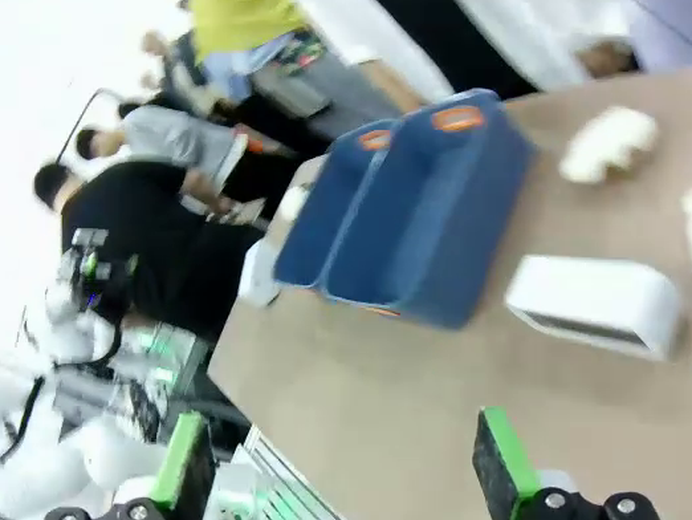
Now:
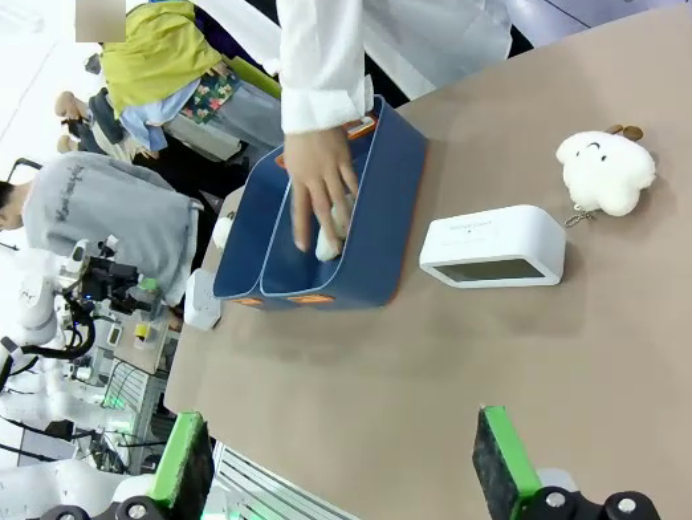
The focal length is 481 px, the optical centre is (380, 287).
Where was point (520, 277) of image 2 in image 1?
[618, 342]
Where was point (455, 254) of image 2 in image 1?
[551, 305]
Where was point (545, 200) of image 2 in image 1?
[662, 255]
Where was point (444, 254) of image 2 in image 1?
[538, 302]
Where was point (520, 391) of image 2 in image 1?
[591, 472]
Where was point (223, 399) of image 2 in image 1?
[267, 383]
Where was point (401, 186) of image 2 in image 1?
[495, 199]
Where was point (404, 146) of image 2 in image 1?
[505, 153]
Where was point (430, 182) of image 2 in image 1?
[527, 198]
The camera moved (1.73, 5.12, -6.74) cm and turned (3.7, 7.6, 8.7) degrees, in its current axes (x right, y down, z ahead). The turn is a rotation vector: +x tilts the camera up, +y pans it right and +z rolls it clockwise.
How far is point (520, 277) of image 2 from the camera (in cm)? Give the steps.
Same point in image 1: (618, 342)
Lens distortion: too large to triangulate
Depth ≈ 43.2 cm
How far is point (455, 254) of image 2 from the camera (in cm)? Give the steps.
Same point in image 1: (551, 305)
Lens distortion: too large to triangulate
Depth ≈ 43.3 cm
